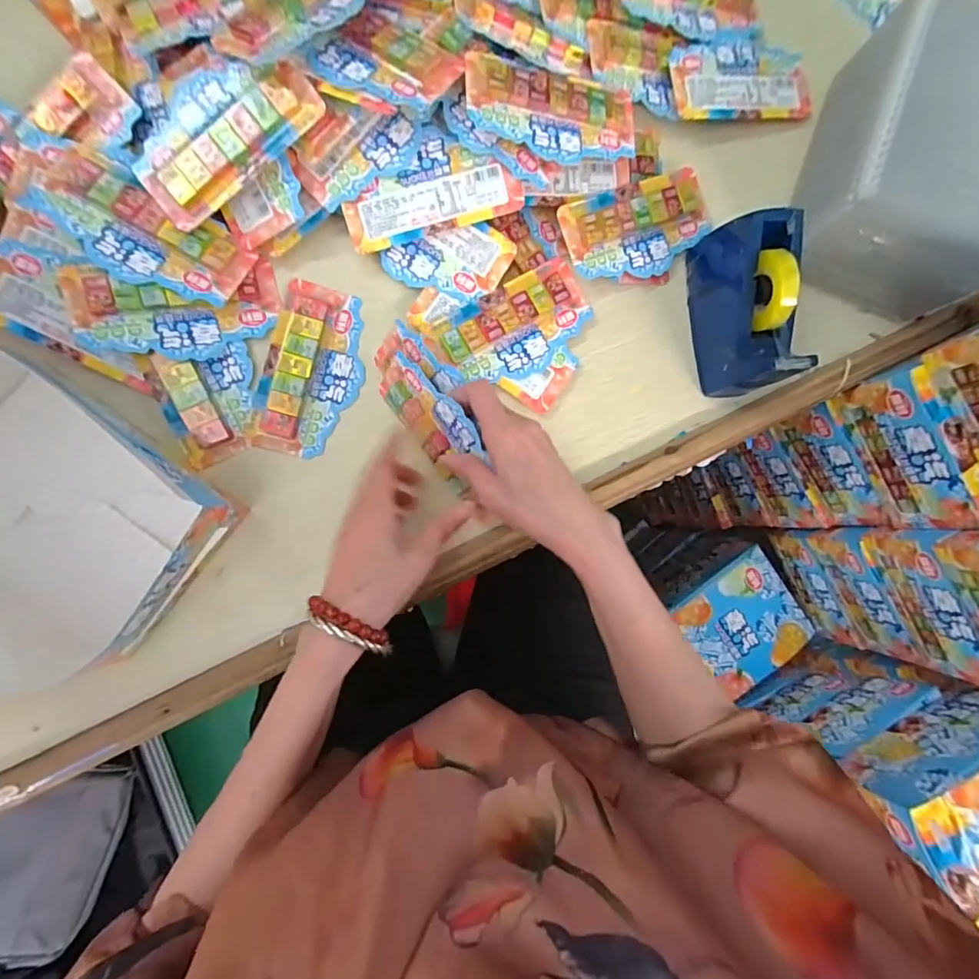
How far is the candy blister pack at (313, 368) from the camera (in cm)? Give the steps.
Edges: (334, 290), (286, 453)
Physical size ≈ 14.4 cm
Size in the image = √((334 - 286)² + (453 - 290)²) = 170 px
Focal length ≈ 480 px
Distance from the camera = focal length × physical size / size in the image = 480 × 14.4 / 170 = 40.7 cm
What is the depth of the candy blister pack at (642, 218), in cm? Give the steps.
Edges: (568, 254), (707, 213)
Physical size ≈ 12.8 cm
Size in the image = √((707 - 568)² + (254 - 213)²) = 145 px
Distance from the camera = focal length × physical size / size in the image = 480 × 12.8 / 145 = 42.4 cm
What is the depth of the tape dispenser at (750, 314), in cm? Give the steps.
Edges: (750, 212), (750, 391)
Physical size ≈ 15.0 cm
Size in the image = 391 - 212 = 179 px
Distance from the camera = focal length × physical size / size in the image = 480 × 15.0 / 179 = 40.2 cm
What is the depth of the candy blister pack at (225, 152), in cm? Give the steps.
Edges: (147, 191), (291, 64)
Physical size ≈ 14.4 cm
Size in the image = √((291 - 147)² + (191 - 64)²) = 192 px
Distance from the camera = focal length × physical size / size in the image = 480 × 14.4 / 192 = 36.0 cm
